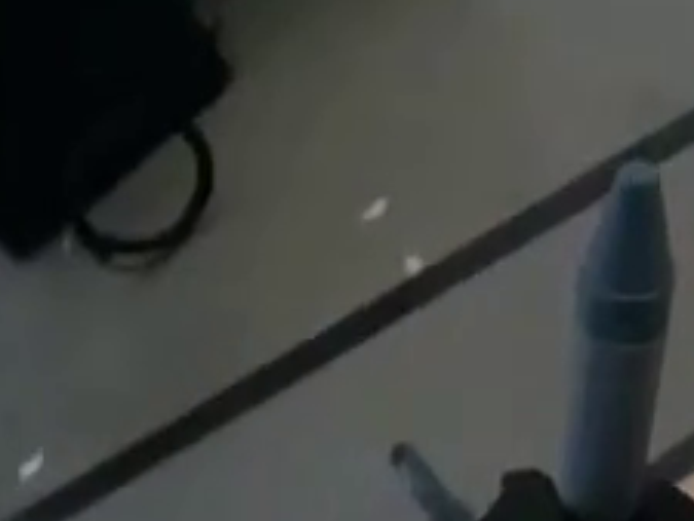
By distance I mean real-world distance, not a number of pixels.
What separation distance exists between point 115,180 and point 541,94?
0.874 metres

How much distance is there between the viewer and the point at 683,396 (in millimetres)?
1300

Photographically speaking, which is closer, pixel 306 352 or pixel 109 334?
pixel 306 352

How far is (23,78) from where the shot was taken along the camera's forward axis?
195.1cm

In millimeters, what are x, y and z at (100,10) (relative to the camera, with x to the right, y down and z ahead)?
(-441, -454, 1995)

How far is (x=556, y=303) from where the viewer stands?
150.1cm

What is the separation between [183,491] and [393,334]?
0.404 meters

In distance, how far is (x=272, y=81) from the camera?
2.224 m

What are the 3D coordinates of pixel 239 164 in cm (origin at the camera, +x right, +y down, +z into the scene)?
(-20.3, -18.5, 207.6)

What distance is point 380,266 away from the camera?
172.1 centimetres

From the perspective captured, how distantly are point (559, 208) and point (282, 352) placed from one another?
1.694ft

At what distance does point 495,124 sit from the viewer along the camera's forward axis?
1841 mm

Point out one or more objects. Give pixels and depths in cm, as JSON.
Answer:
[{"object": "grey pen", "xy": [603, 352], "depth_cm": 8.6}]

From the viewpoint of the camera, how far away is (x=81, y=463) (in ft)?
5.600

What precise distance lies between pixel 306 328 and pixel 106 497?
413 mm

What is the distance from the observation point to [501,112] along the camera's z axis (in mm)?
1859

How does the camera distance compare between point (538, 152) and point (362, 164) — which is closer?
point (538, 152)
